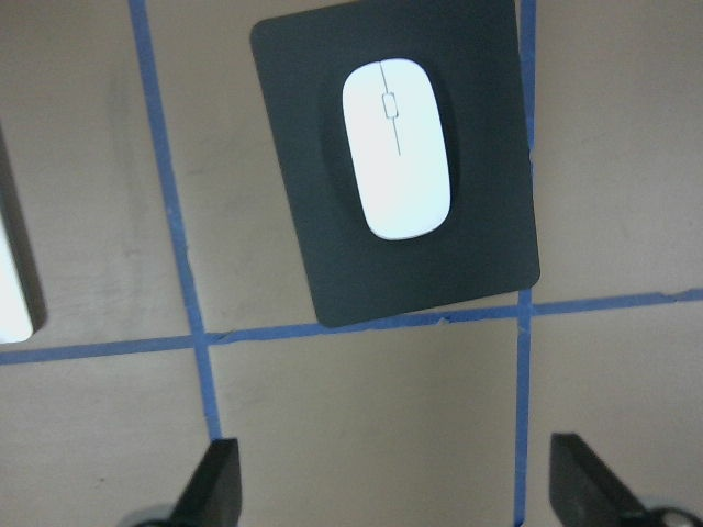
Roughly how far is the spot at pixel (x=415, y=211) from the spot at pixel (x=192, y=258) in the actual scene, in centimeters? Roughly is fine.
17 cm.
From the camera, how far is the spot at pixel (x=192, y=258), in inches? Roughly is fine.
15 in.
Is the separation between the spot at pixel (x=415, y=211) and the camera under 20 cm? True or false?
False.
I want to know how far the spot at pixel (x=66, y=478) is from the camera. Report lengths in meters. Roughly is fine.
0.42 m.
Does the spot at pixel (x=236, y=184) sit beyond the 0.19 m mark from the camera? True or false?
True.
